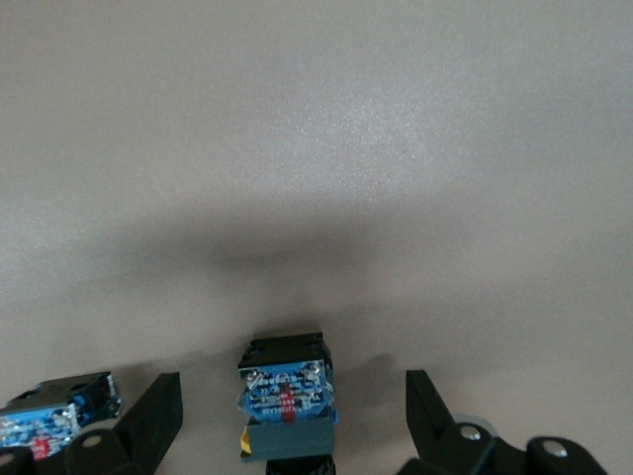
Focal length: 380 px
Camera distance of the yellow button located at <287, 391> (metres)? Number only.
0.15
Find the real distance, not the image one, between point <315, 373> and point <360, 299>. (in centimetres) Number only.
4
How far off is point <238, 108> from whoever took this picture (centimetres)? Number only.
16
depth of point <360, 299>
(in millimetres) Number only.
175
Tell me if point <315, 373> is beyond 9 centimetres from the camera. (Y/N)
Y
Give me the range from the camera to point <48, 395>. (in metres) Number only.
0.16
